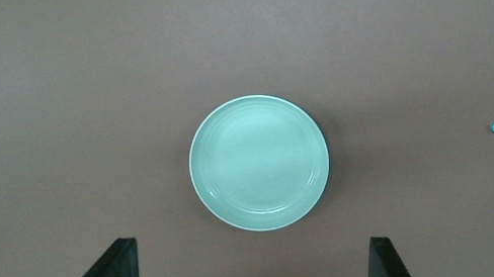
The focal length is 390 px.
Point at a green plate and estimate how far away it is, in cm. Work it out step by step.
Position in the image: (259, 152)
Endpoints: (189, 162), (328, 162)
Apparent size = 328 - 189 = 139 px
Actual size ~ 19.8 cm
Depth = focal length * actual size / apparent size = 390 * 19.8 / 139 = 55.6 cm
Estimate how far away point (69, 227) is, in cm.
60.1
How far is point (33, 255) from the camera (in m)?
0.608
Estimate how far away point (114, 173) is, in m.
0.589
